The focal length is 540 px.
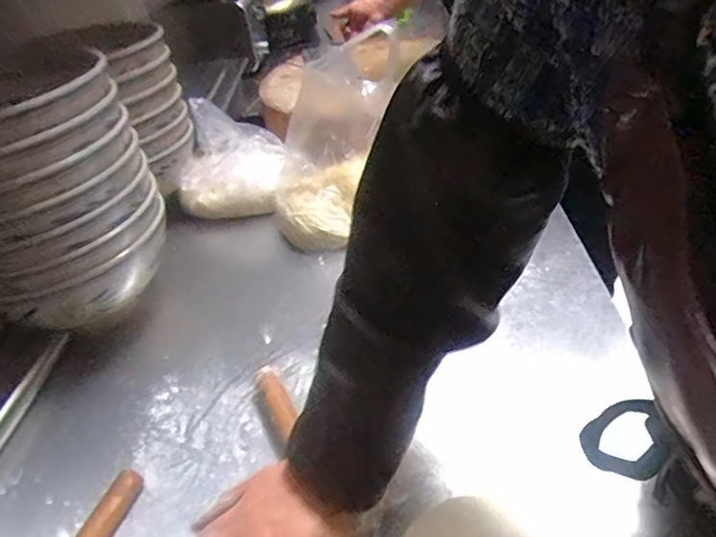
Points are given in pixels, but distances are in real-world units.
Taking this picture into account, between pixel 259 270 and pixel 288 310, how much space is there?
12.5cm

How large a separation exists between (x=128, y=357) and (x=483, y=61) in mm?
564

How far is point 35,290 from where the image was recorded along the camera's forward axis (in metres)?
0.564

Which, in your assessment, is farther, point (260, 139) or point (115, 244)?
point (260, 139)

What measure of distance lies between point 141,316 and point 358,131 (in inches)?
15.55

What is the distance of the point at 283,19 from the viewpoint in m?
1.518

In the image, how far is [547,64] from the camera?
23.0 centimetres

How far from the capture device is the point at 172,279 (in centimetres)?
77.6

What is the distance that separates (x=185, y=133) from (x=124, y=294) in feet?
1.072

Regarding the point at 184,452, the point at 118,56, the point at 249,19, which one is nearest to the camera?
the point at 184,452

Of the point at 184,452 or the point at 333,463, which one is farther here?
the point at 184,452

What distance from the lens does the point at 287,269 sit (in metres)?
0.786

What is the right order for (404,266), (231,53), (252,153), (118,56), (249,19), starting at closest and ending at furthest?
1. (404,266)
2. (118,56)
3. (252,153)
4. (231,53)
5. (249,19)

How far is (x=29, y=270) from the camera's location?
55.8 centimetres

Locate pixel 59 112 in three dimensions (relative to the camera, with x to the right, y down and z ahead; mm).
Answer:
(-278, -145, 505)

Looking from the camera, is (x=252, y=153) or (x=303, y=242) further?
(x=252, y=153)

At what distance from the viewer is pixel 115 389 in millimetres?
626

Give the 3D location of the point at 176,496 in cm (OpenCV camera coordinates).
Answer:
(-17.2, 21.6, 51.5)

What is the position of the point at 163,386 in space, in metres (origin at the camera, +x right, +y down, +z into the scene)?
(-0.222, 0.134, 0.618)

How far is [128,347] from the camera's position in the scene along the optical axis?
2.189ft

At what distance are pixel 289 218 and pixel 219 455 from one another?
0.362 meters

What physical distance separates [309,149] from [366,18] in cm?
52.3

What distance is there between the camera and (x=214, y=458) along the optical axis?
536mm
